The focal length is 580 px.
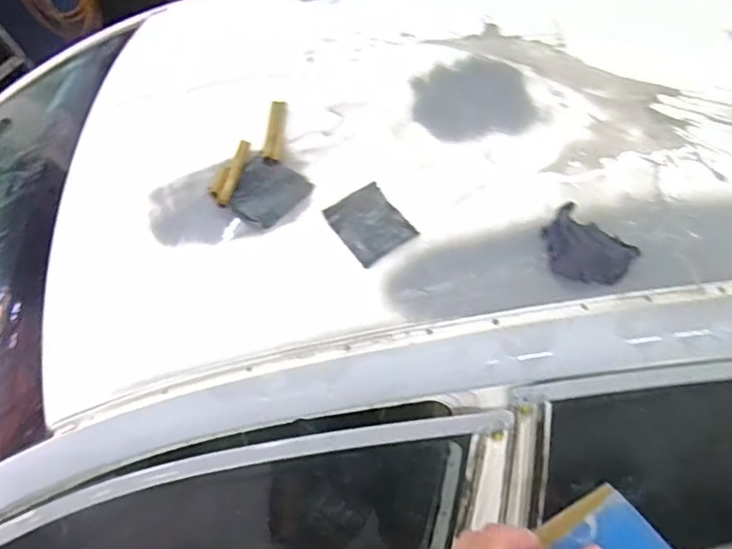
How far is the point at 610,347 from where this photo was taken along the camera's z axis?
71.1 centimetres

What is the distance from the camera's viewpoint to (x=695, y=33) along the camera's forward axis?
1.025 metres

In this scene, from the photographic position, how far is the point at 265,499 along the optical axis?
101.2cm

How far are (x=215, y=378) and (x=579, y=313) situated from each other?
46.2cm

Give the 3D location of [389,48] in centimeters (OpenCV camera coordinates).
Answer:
(4.1, -39.7, 102.4)

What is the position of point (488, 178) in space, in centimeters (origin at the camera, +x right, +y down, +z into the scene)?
(17.5, -13.6, 83.0)

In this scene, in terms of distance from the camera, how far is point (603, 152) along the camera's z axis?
0.850m

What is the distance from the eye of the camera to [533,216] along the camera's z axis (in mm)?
792

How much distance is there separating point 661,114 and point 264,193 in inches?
23.98

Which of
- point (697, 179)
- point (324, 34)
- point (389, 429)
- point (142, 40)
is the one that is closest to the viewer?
point (389, 429)

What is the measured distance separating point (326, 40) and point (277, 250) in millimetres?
467

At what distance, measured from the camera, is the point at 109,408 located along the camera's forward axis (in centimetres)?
75.1

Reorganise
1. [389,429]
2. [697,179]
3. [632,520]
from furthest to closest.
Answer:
[697,179] > [389,429] > [632,520]

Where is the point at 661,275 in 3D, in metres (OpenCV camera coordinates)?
(0.373, 0.002, 0.739)

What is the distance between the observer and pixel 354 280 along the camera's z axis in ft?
2.524

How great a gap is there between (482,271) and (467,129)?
0.819 feet

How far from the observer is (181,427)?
0.735m

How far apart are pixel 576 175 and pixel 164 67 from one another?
0.835m

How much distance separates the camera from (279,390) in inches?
28.38

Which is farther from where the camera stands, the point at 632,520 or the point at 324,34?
the point at 324,34

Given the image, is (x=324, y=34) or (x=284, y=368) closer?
(x=284, y=368)

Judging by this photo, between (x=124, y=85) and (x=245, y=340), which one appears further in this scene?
(x=124, y=85)

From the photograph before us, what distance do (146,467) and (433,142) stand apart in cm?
60.0
